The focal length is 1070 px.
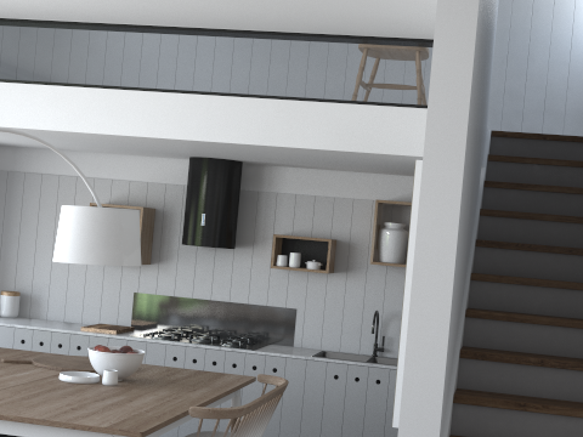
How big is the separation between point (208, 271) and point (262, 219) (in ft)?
1.99

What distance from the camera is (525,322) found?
18.1 feet

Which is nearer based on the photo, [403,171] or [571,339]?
[571,339]

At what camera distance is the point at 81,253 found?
5335 mm

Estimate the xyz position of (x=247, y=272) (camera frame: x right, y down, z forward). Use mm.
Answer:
(-350, 428, 8474)

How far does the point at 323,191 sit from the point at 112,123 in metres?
2.19

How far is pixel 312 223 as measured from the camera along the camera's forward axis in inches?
330

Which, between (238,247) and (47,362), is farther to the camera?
(238,247)

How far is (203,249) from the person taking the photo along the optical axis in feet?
28.1

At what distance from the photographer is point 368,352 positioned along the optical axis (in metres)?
8.26

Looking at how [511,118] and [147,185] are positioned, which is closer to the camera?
[511,118]

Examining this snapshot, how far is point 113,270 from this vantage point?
8.70 meters

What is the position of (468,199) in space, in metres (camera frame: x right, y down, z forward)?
(0.85, -0.09, 5.19)

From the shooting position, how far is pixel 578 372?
206 inches

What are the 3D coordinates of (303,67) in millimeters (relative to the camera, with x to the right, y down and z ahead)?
(67, -922, 6568)

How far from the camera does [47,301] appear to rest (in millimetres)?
8805

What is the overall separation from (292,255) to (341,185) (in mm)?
691

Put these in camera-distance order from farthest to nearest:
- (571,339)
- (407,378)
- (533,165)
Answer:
1. (533,165)
2. (571,339)
3. (407,378)

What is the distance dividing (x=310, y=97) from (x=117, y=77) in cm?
125

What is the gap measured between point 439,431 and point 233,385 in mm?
1811

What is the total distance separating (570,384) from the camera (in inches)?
206

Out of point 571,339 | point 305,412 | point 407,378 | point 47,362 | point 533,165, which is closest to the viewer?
point 407,378

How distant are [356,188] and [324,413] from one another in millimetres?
1761
